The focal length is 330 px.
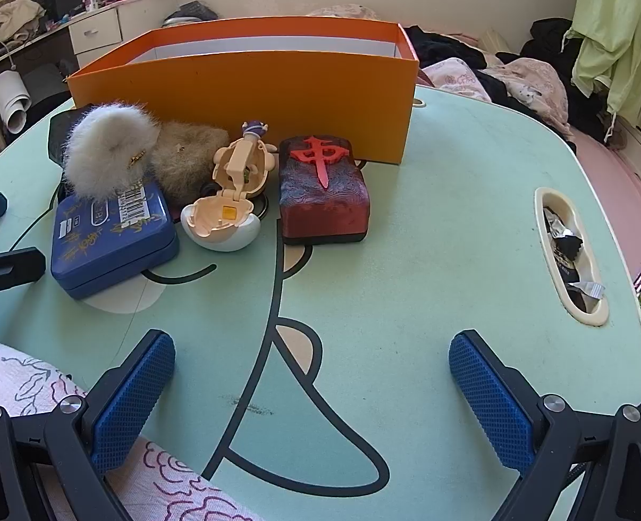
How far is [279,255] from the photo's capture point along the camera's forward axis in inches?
5.80

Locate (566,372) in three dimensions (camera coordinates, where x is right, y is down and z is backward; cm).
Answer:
(10.8, 5.0, -10.7)

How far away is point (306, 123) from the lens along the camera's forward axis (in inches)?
6.88

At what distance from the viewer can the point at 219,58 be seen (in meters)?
0.141

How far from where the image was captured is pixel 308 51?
13.5 cm

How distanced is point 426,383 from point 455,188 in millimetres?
118

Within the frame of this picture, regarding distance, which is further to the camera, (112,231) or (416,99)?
(416,99)

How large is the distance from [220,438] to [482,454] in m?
0.092

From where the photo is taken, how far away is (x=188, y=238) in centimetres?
15.2

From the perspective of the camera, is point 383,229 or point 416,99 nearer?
point 383,229

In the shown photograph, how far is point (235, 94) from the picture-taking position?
0.160m

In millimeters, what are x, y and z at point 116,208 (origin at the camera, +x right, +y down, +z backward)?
(-98, -24, -135)

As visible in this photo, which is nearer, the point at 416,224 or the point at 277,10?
the point at 416,224

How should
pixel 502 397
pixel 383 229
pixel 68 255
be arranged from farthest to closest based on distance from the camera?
1. pixel 383 229
2. pixel 68 255
3. pixel 502 397

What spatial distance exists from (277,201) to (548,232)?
160 millimetres

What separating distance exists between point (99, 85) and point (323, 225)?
0.175m

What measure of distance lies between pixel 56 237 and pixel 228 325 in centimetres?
9.9

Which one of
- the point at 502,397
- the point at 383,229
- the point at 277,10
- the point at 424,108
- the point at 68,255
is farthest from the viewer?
the point at 277,10

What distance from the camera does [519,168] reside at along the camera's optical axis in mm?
197

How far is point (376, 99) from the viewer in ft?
0.508

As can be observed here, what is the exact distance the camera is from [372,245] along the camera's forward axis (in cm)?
15.3

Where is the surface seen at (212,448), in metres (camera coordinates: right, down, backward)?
(-0.035, 0.064, -0.092)
